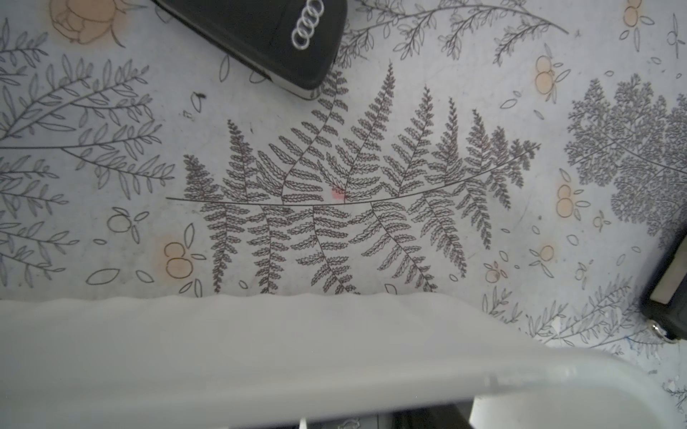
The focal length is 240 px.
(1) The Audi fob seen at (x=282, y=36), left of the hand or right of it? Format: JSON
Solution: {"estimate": "left"}
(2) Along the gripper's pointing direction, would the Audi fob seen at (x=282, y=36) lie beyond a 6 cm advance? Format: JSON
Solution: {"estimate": false}
